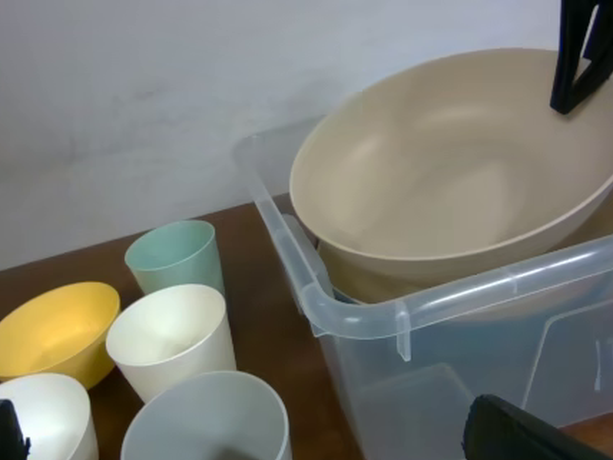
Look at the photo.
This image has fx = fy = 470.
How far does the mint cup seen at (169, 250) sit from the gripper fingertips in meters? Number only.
0.315
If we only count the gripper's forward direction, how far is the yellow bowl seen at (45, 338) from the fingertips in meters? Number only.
0.282
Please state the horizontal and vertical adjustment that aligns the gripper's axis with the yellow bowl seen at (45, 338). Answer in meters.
left 0.189, then down 0.183
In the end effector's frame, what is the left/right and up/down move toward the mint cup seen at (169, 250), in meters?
left 0.069, then down 0.097
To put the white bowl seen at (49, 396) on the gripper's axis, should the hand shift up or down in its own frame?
down
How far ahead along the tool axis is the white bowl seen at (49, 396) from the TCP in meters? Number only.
0.179
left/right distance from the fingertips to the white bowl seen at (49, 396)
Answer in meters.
left 0.141
